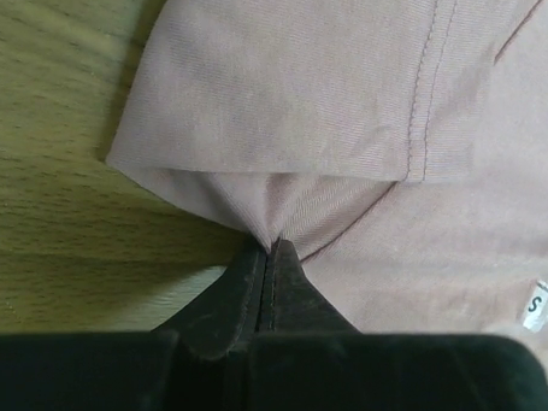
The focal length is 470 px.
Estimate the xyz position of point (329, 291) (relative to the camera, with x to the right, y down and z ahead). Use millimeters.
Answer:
(19, 30, 165)

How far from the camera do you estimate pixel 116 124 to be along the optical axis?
4.74 inches

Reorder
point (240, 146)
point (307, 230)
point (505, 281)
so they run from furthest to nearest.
point (505, 281)
point (307, 230)
point (240, 146)

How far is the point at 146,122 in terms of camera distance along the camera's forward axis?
12.0 cm

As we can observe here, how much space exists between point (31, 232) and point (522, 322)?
0.687 ft

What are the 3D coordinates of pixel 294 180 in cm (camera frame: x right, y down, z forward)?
(0.6, -0.8, 14.5)

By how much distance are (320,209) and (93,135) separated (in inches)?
2.80

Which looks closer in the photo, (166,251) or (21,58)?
(21,58)

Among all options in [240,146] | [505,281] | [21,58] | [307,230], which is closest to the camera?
[21,58]

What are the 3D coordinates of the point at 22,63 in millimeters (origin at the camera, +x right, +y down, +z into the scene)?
(-57, -32, 106)

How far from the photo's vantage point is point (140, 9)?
0.371ft

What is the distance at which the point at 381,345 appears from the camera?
0.109ft

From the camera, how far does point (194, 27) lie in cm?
11.7

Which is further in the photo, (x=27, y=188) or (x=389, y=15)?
(x=389, y=15)

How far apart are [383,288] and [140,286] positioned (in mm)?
88

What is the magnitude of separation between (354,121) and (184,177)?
0.177 feet

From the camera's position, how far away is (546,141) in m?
0.186

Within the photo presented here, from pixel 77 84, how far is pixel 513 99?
151 mm

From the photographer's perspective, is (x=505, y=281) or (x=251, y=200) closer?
(x=251, y=200)

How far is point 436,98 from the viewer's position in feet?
0.512

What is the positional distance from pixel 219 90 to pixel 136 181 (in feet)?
0.108

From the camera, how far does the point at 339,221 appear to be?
15.6cm

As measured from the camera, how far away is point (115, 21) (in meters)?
0.112
